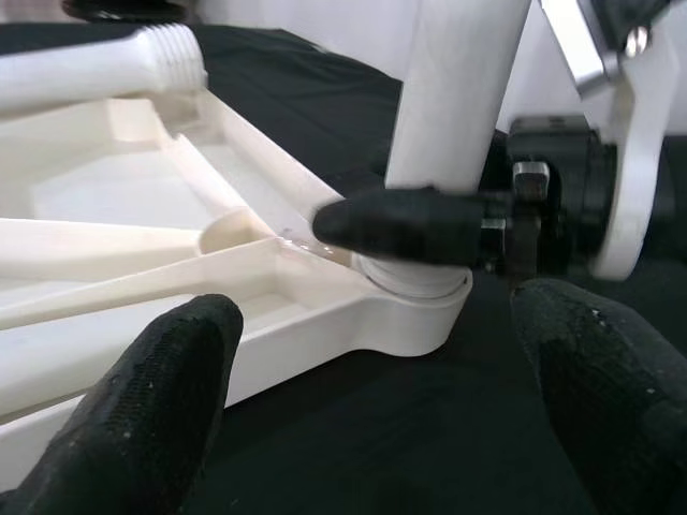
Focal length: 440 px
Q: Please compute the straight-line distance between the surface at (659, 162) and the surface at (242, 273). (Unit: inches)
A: 6.4 inches.
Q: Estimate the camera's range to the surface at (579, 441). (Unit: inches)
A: 2.9 inches.
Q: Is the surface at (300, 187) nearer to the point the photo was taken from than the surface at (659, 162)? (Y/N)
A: N.
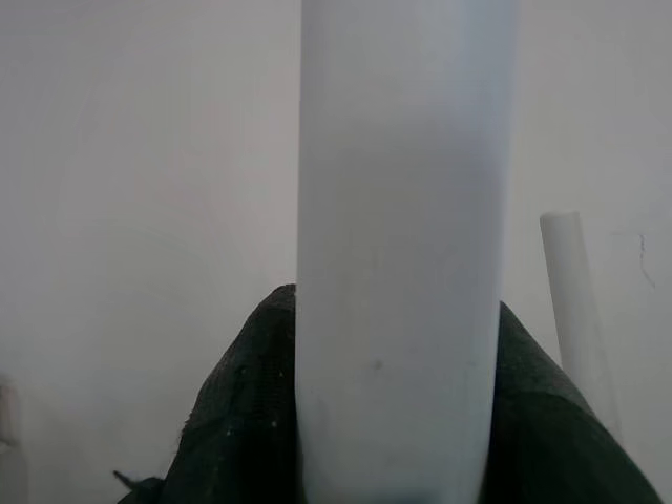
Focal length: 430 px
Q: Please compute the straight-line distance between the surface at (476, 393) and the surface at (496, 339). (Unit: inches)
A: 0.4 inches.
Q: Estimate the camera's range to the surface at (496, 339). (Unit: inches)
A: 2.5 inches.
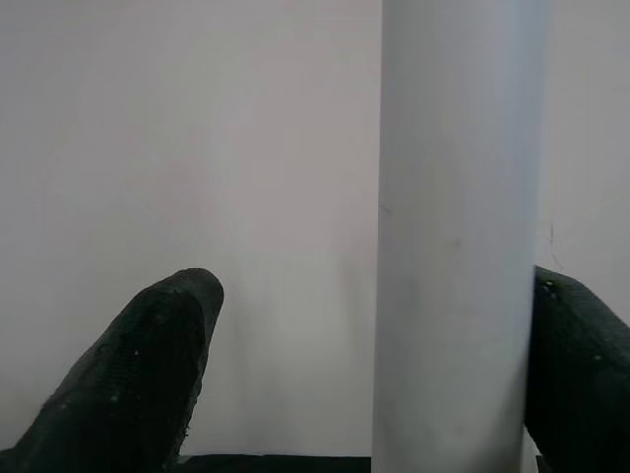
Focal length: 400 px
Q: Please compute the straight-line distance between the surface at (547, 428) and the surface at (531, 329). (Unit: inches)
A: 0.6 inches.
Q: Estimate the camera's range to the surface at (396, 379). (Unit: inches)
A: 2.8 inches.
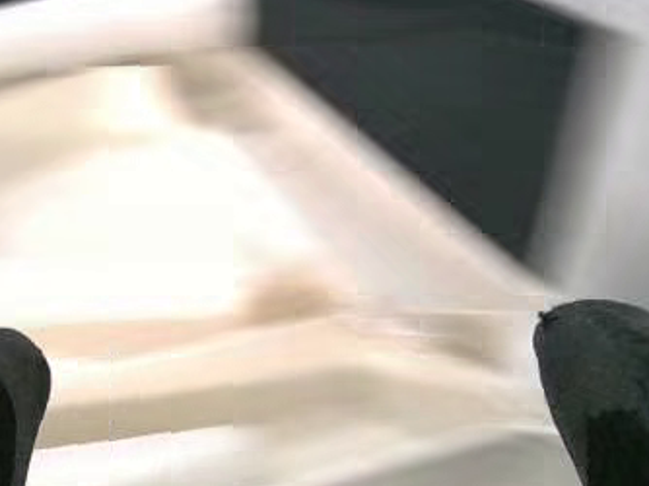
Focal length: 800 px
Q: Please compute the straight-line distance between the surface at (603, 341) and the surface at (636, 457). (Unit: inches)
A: 0.5 inches.
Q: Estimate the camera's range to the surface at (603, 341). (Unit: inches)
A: 3.5 inches.
